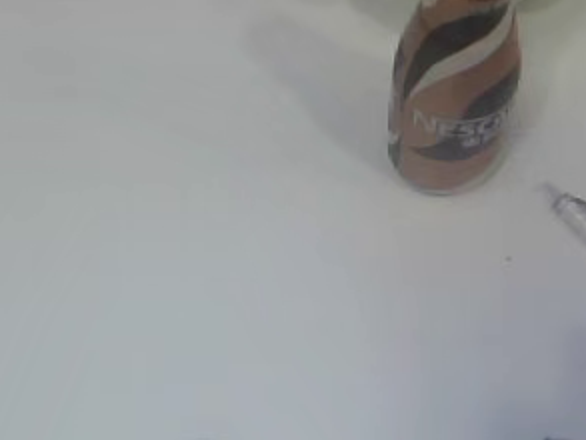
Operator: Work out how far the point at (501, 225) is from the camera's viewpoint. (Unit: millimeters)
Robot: around 473 mm
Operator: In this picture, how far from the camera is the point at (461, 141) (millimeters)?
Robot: around 436 mm
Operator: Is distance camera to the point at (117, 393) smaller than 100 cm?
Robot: yes
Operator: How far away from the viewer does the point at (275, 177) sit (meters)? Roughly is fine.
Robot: around 0.49 m
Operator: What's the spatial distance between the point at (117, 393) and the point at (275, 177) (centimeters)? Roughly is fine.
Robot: around 13 cm
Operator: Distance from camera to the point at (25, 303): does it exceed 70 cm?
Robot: no
